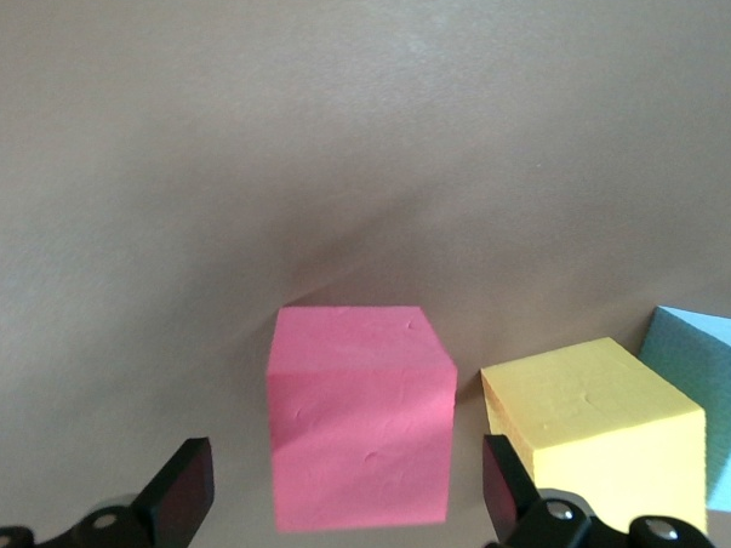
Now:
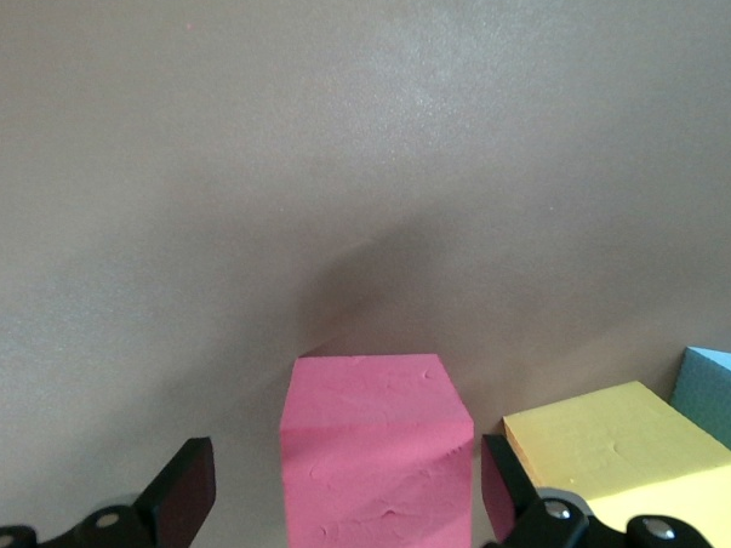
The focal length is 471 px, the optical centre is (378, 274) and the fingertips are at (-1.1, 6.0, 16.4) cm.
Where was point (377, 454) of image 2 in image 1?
[362, 398]
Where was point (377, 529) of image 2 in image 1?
[360, 470]
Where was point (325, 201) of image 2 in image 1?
[313, 149]
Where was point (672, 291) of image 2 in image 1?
[647, 252]
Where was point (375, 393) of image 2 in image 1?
[360, 342]
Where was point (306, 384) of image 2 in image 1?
[291, 333]
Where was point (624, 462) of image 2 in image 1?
[595, 410]
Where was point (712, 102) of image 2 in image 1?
[702, 64]
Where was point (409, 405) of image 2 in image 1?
[394, 353]
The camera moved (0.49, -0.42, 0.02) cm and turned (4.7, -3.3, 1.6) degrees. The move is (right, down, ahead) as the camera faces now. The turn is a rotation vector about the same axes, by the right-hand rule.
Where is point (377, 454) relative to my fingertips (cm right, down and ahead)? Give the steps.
Match in image 1: (362, 398)
Lens distortion: small
With the camera's turn undone = (362, 398) rotated by (-4.7, 3.3, -1.6) degrees = (393, 440)
Parallax in x = 393 - 377 = 16 px
Pixels from centre = 393 - 378 = 15 px
Depth = (focal length * move right - pixels from centre * move ahead) / parallax = (471 * 0.49 - 15 * 0.02) / 16 = (230.79 - 0.3) / 16 = 230.49 / 16 = 14.4 cm
Right of the camera = (x - centre x) * depth / focal length = (377 - 378) * 14.4 / 471 = 0.0 cm
Down from the camera = (y - centre y) * depth / focal length = (454 - 274) * 14.4 / 471 = 5.5 cm
From the fingertips = (right, down, depth) - fingertips = (0.0, 5.5, 14.4) - (-1.1, 6.0, 16.4) = (1.1, -0.5, -2.0) cm
Between the fingers? yes
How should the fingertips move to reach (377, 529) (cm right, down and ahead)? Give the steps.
Match in image 1: (360, 470)
Lens distortion: small
With the camera's turn undone = (360, 470) rotated by (-4.7, 3.3, -1.6) degrees = (393, 517)
Parallax in x = 393 - 377 = 16 px
Pixels from centre = 393 - 378 = 15 px
Depth = (focal length * move right - pixels from centre * move ahead) / parallax = (471 * 0.49 - 15 * 0.02) / 16 = (230.79 - 0.3) / 16 = 230.49 / 16 = 14.4 cm
Right of the camera = (x - centre x) * depth / focal length = (377 - 378) * 14.4 / 471 = 0.0 cm
Down from the camera = (y - centre y) * depth / focal length = (529 - 274) * 14.4 / 471 = 7.8 cm
From the fingertips = (right, down, depth) - fingertips = (0.0, 7.8, 14.4) - (-1.1, 6.0, 16.4) = (1.1, 1.8, -2.0) cm
Between the fingers? maybe
